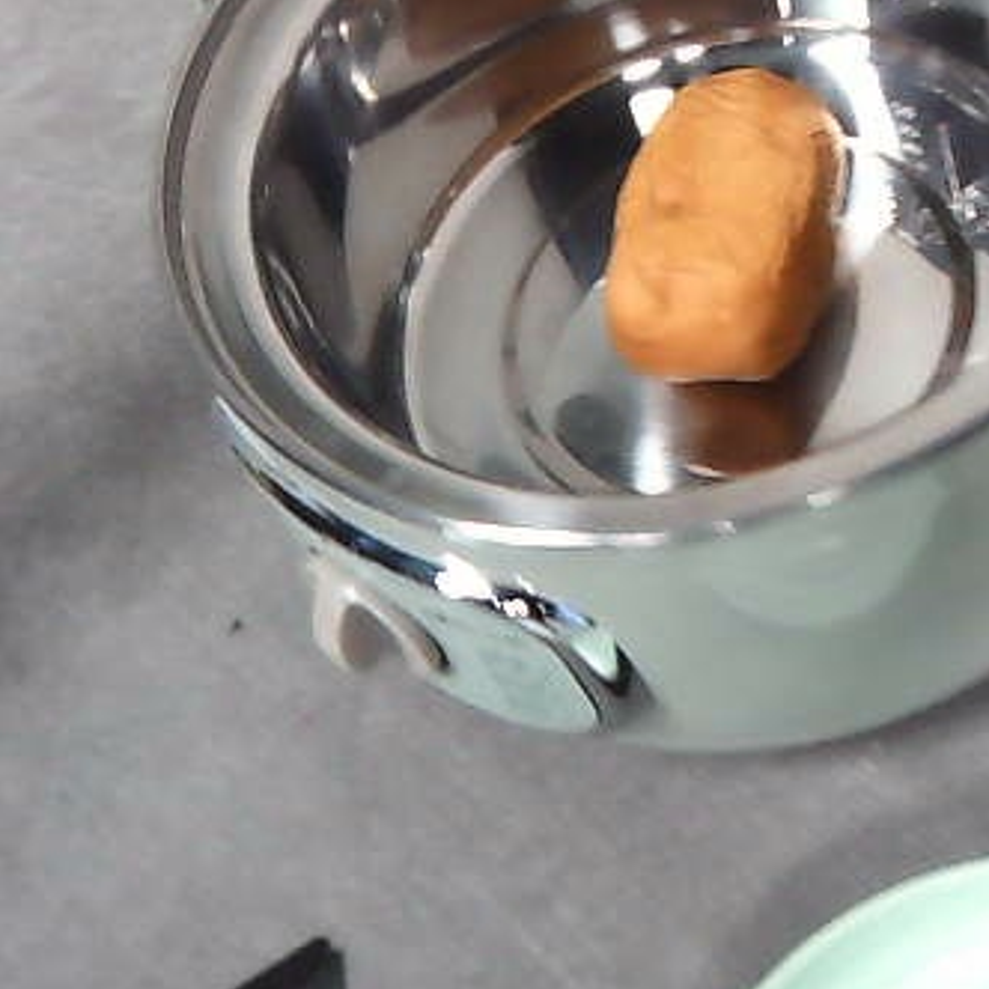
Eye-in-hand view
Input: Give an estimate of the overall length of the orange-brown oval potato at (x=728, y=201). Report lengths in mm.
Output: around 82 mm
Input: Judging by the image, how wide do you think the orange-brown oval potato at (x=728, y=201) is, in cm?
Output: around 5 cm
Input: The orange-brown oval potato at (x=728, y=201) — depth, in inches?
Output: around 13 in
